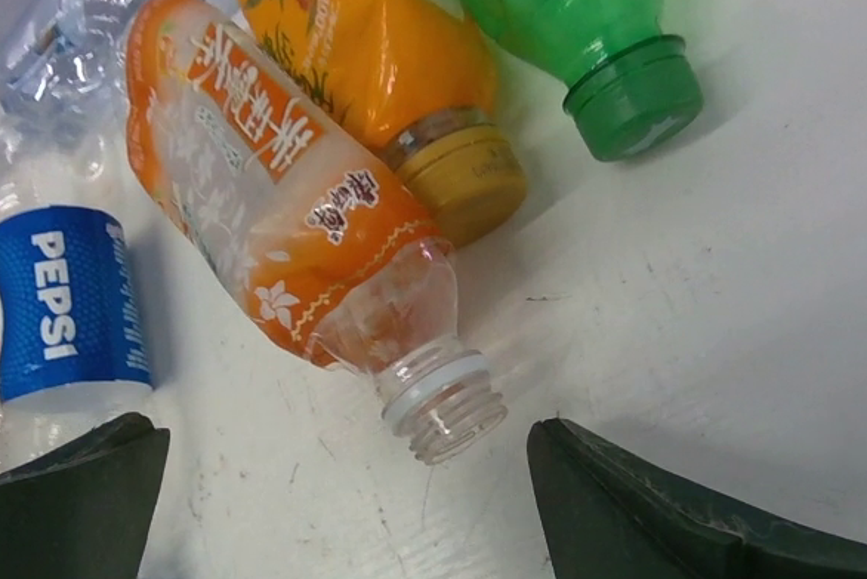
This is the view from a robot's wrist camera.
If the bottle at (321, 243) rolls and bumps the green cap at (635, 99), does the green cap at (635, 99) get pushed left or right as the camera sees it?

right

To turn away from the green cap at (635, 99), should the wrist camera pan left or right?

left

When handing tools across in bottom-to-top image order, which of the bottle at (321, 243) or the green cap at (635, 99) passes over last?

the green cap

Rotating the picture 90 degrees counterclockwise, which would sit farther left, the bottle at (321, 243) or the green cap at (635, 99)?

the green cap

